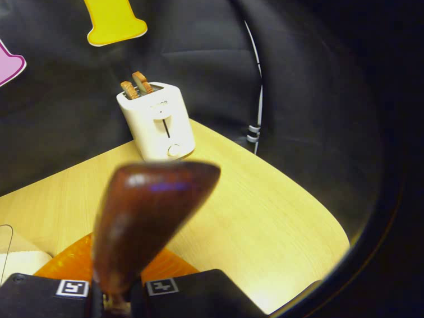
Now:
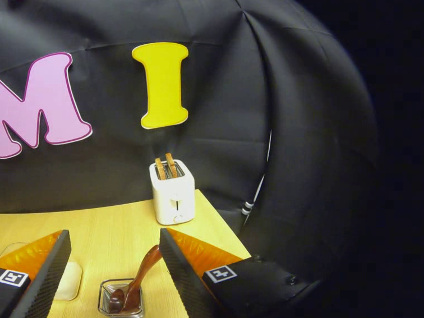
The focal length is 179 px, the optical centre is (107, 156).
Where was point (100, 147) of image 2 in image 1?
[44, 85]
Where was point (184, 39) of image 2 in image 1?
out of view
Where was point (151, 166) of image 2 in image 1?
[119, 94]
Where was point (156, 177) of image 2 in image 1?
[127, 101]
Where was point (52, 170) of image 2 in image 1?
out of view
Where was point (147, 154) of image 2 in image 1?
[110, 81]
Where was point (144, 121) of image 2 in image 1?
[92, 38]
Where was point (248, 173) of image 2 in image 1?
[243, 85]
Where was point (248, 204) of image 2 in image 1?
[253, 129]
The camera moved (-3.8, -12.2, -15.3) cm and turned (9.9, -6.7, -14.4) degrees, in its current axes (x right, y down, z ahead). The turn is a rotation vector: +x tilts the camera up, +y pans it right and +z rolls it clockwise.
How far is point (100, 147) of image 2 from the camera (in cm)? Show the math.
Same point in image 1: (44, 85)
Lens distortion: too large to triangulate
Depth ≈ 57.8 cm
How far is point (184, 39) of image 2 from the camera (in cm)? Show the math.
Same point in image 1: out of view, so can't triangulate
Depth ≈ 39.2 cm
